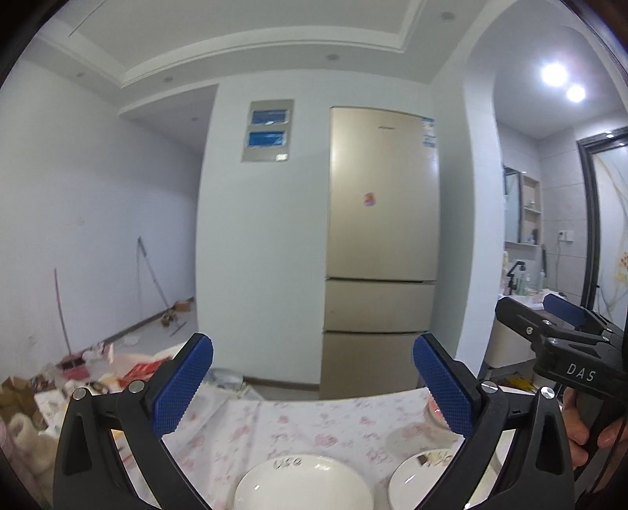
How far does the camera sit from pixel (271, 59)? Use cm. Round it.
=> 129
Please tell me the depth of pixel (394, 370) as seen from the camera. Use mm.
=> 1074
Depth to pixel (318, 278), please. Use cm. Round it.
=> 160
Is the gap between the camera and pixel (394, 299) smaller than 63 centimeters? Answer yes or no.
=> No.
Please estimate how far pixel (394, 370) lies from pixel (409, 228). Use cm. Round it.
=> 69
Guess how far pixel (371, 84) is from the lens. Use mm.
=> 1418
